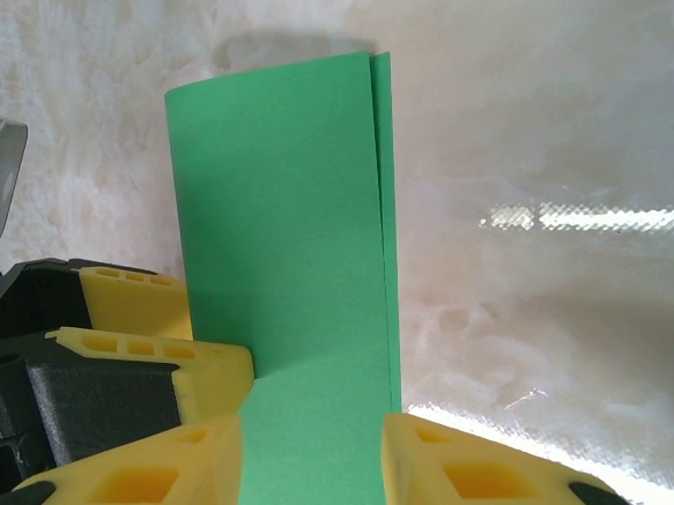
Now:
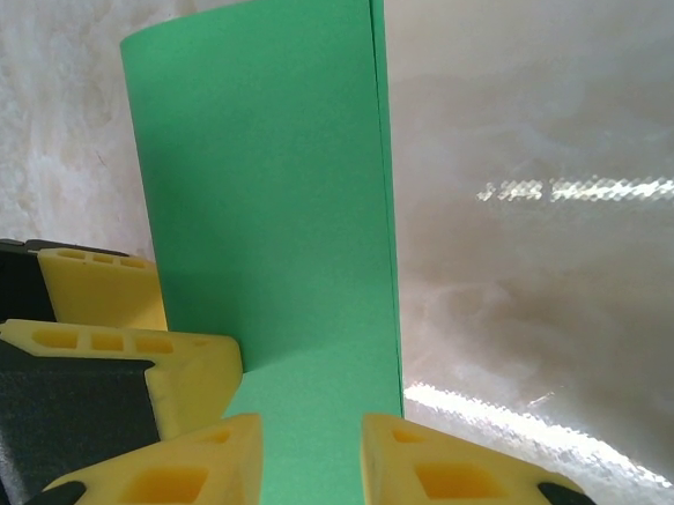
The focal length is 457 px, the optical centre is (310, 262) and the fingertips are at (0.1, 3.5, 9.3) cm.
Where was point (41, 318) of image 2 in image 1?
[86, 326]
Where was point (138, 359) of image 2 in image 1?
[166, 363]
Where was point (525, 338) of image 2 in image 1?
[503, 351]
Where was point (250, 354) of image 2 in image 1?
[261, 362]
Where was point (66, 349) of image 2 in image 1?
[108, 352]
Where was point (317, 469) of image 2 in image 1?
[316, 466]
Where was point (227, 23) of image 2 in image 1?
[254, 83]
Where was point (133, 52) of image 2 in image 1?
[175, 102]
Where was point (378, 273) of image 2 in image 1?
[374, 294]
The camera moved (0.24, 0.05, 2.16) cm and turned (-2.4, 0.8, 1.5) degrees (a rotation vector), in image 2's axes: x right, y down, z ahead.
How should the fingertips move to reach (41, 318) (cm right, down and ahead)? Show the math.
Match in image 1: (86, 326)
Lens distortion: small
Corrected for the turn = (86, 326) rotated by (2.4, -0.8, -1.5) degrees = (81, 313)
Disparity in x = 81 - 41 = 40 px
Pixels from centre = 81 - 310 = -229 px
Depth = (focal length * move right - pixels from centre * move ahead) / disparity = (457 * 0.24 - (-229) * 2.16) / 40 = (109.68 - (-494.64)) / 40 = 604.32 / 40 = 15.1 cm
Right of the camera = (x - centre x) * depth / focal length = (41 - 310) * 15.1 / 457 = -8.9 cm
Down from the camera = (y - centre y) * depth / focal length = (318 - 262) * 15.1 / 457 = 1.9 cm
From the fingertips = (right, down, depth) - fingertips = (-8.9, 1.9, 15.1) - (0.1, 3.5, 9.3) = (-9.0, -1.6, 5.8) cm
Would the fingertips close on that exact spot? no
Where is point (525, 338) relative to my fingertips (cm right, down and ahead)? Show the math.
Match in image 1: (503, 351)
Lens distortion: small
Corrected for the turn = (503, 351) rotated by (2.4, -0.8, -1.5) degrees = (496, 326)
Disparity in x = 496 - 525 = -29 px
Pixels from centre = 496 - 310 = 186 px
Depth = (focal length * move right - pixels from centre * move ahead) / disparity = (457 * 0.24 - 186 * 2.16) / (-29) = (109.68 - 401.76) / (-29) = -292.08 / (-29) = 10.1 cm
Right of the camera = (x - centre x) * depth / focal length = (525 - 310) * 10.1 / 457 = 4.8 cm
Down from the camera = (y - centre y) * depth / focal length = (338 - 262) * 10.1 / 457 = 1.7 cm
From the fingertips = (right, down, depth) - fingertips = (4.8, 1.7, 10.1) - (0.1, 3.5, 9.3) = (4.7, -1.8, 0.8) cm
Would the fingertips close on that exact spot? maybe
